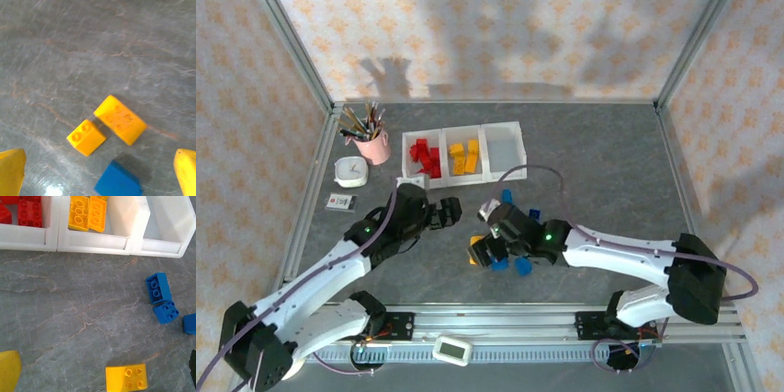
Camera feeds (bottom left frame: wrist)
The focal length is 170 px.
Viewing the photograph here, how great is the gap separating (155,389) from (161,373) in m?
0.027

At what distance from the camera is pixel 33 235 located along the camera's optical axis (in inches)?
8.39

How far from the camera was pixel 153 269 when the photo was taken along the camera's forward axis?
1.097 ft

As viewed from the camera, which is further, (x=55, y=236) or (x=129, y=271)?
(x=129, y=271)

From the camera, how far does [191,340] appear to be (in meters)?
0.321

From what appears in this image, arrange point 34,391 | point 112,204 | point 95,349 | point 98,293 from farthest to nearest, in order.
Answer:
point 112,204, point 98,293, point 95,349, point 34,391

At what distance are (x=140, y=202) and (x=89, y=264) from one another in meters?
0.119

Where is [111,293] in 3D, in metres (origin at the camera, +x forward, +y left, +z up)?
(0.282, -0.022, 0.000)

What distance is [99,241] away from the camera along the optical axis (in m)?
0.251

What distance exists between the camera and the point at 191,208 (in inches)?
11.95

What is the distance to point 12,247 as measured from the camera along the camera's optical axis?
0.696 ft

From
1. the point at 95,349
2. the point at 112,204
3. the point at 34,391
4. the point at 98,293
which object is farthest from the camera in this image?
the point at 112,204

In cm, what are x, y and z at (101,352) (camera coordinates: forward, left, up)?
(24.8, -0.5, -8.4)

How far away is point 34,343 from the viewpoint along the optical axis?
0.217 m

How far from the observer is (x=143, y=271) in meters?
0.322

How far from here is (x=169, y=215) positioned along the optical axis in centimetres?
34.2

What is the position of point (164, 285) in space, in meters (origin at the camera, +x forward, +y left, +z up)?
(0.290, -0.113, 0.014)

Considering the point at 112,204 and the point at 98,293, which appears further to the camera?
the point at 112,204

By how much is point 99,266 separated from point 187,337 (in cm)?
20.9

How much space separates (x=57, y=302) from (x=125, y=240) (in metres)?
0.139

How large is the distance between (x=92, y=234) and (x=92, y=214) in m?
0.075

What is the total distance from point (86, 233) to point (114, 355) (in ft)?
0.586
